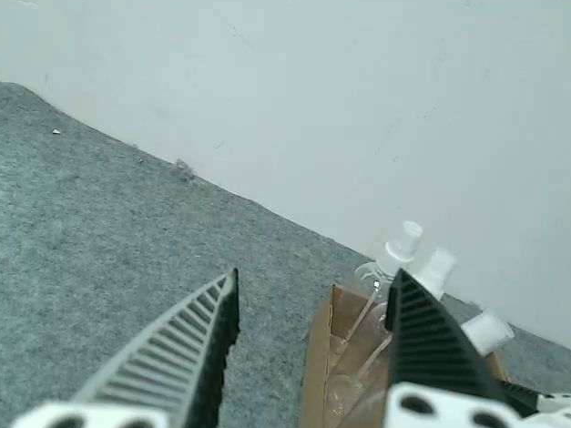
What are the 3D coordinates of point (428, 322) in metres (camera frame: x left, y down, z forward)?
(-0.035, 0.027, 0.102)

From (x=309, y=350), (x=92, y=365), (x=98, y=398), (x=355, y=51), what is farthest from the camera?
(x=355, y=51)

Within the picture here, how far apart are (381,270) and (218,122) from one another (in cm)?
36.9

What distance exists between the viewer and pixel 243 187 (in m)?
0.638

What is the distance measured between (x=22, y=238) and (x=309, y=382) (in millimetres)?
294

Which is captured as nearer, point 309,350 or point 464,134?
point 309,350

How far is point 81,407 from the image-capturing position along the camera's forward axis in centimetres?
7.4

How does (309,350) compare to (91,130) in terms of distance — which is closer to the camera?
(309,350)

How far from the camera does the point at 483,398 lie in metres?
0.077

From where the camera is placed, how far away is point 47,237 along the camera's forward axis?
398mm

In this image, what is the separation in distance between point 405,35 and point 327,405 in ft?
1.382

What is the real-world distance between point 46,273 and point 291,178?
35.0cm

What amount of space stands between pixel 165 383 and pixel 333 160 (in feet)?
1.709

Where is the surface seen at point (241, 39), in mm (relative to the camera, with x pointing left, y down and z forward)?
(59, -235, 555)

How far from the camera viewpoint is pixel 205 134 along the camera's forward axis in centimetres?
62.3

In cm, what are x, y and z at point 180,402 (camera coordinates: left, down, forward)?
(2.0, 3.7, 8.0)

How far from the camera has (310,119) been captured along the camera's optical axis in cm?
57.2

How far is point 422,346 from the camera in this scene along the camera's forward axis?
9.4 cm

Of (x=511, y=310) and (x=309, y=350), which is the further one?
(x=511, y=310)

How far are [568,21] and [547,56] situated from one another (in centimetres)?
4.0

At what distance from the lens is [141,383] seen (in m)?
0.084

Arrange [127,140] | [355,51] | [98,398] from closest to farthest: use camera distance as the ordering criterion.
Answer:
[98,398] < [355,51] < [127,140]

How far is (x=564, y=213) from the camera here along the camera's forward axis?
1.733 ft
